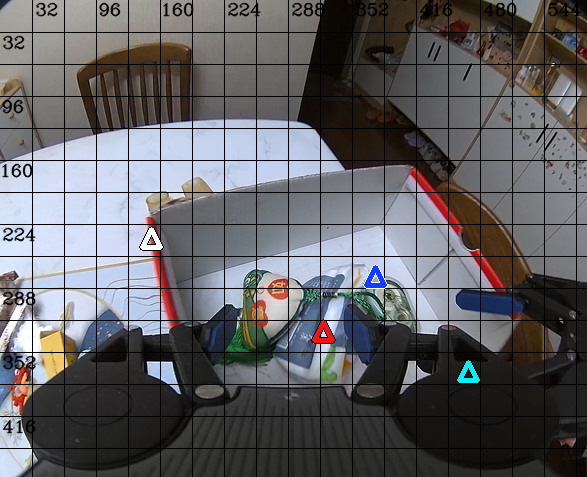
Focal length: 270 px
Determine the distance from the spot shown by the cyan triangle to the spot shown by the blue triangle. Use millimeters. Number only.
267
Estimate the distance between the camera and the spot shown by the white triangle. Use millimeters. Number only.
179
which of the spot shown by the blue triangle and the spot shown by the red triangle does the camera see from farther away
spot shown by the blue triangle
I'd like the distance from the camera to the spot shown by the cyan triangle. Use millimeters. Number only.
60
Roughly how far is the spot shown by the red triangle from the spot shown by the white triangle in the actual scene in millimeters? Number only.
152
